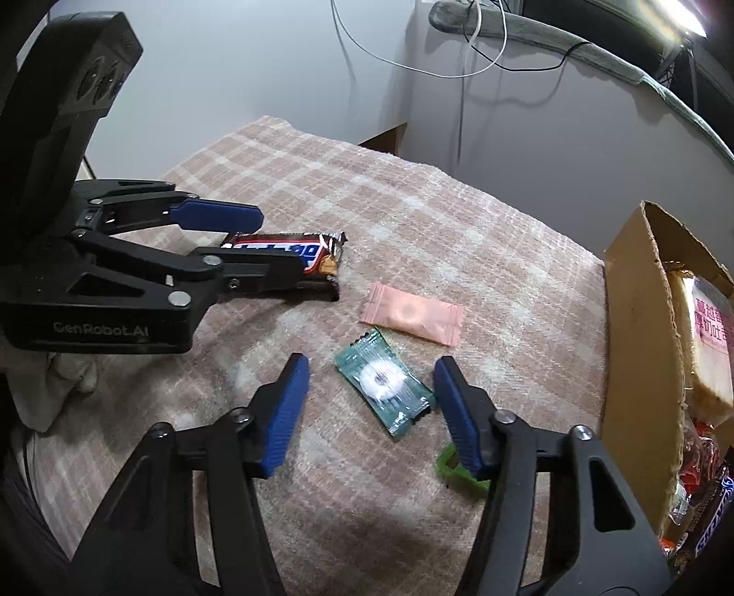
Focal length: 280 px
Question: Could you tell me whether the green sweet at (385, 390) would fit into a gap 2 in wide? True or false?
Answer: true

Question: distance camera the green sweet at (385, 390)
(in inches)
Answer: I'd say 4.4 in.

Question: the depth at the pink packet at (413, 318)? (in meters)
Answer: It's 0.131 m away.

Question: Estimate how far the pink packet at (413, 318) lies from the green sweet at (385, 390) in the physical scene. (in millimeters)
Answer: Approximately 37 mm.

